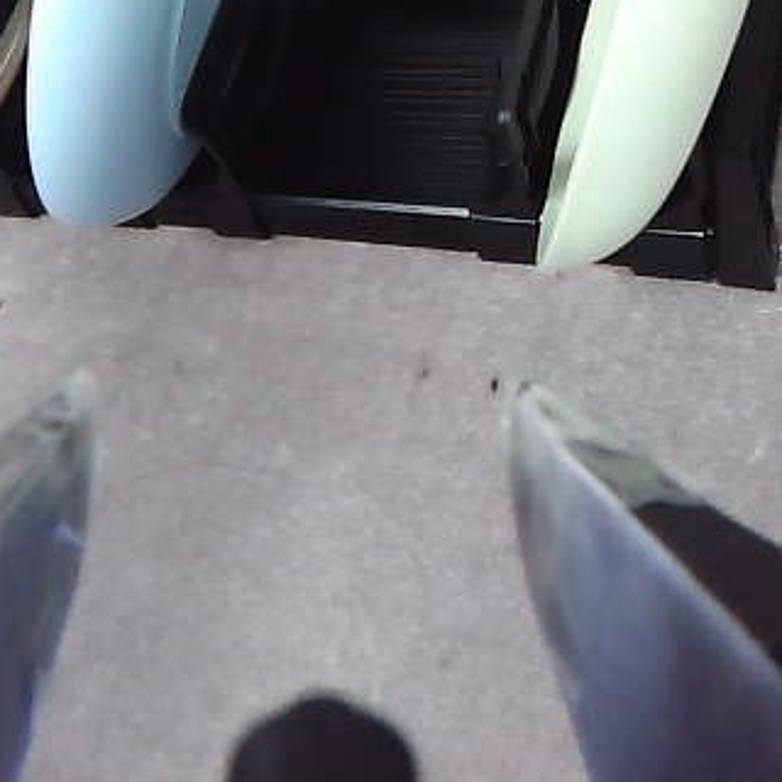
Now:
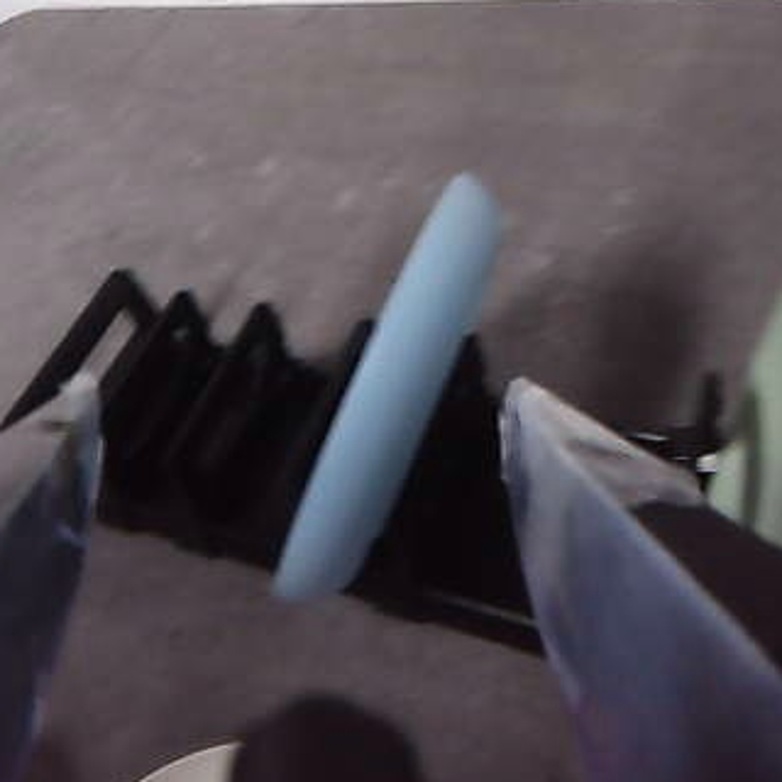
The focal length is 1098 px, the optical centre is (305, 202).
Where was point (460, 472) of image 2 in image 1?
[299, 63]
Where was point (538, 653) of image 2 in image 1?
[401, 244]
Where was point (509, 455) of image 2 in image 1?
on the gripper
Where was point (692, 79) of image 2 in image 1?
out of view
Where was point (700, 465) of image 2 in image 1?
out of view
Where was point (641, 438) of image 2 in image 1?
out of view
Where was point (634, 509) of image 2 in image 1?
on the gripper
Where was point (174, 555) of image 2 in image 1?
out of view
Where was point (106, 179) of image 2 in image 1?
out of view
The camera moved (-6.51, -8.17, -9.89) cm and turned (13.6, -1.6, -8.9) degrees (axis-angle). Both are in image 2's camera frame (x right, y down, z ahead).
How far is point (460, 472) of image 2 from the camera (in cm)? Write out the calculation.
Match in image 1: (299, 63)
Lens distortion: small
Corrected for the turn = (299, 63) rotated by (-13.6, 1.6, 8.9) degrees = (331, 327)
Shift in y = 327 - 472 = -145 px
Pixels from centre = 327 - 202 = 125 px
Depth = (focal length * move down - pixels from centre * move ahead) / shift = (1098 * (-8.17) - 125 * (-9.89)) / (-145) = (-8970.66 - (-1236.25)) / (-145) = -7734.41 / (-145) = 53.3 cm
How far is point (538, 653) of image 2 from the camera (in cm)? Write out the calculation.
Match in image 1: (401, 244)
Lens distortion: small
Corrected for the turn = (401, 244) rotated by (-13.6, 1.6, 8.9) degrees = (408, 530)
Shift in x = 408 - 538 = -130 px
Pixels from centre = 408 - 305 = 103 px
Depth = (focal length * move right - pixels from centre * move ahead) / shift = (1098 * (-6.51) - 103 * (-9.89)) / (-130) = (-7147.98 - (-1018.67)) / (-130) = -6129.31 / (-130) = 47.1 cm
